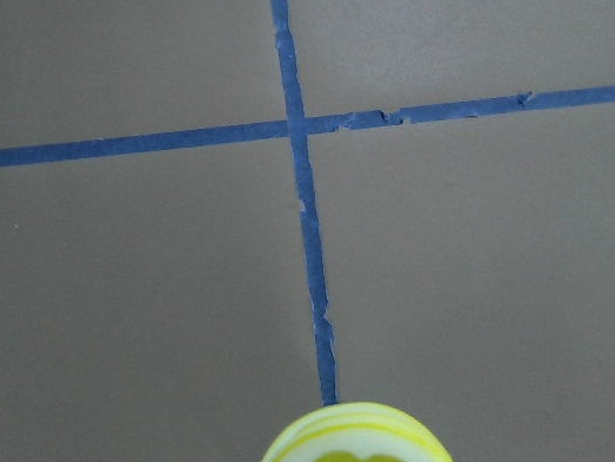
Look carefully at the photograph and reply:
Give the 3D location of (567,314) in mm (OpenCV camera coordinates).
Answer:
(137, 44, 289)

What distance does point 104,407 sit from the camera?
0.273 m

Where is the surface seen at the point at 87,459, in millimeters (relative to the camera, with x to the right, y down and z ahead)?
(-107, 111, 269)

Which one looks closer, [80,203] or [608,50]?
[80,203]

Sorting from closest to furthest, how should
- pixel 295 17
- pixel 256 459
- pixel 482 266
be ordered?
pixel 256 459
pixel 482 266
pixel 295 17

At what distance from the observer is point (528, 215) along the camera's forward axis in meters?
0.297

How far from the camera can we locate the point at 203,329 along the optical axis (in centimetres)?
28.1

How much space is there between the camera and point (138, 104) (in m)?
0.299

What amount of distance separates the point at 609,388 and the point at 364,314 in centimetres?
13.2

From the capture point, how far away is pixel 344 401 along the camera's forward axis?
27.7 centimetres

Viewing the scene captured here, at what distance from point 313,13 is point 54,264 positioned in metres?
0.198

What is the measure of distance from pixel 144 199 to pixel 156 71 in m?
0.073

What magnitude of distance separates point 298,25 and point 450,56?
8.9 cm

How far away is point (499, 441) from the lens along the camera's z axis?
0.277m

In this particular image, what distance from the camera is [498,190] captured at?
0.980 ft

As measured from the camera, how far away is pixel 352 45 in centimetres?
31.0

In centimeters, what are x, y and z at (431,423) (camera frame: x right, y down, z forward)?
(6.2, 9.7, 27.7)

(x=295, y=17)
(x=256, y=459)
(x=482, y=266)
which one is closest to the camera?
(x=256, y=459)

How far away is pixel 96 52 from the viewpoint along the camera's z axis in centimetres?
30.3

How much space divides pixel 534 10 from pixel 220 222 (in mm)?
222

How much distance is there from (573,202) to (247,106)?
7.37 inches

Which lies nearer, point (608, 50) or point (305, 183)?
point (305, 183)
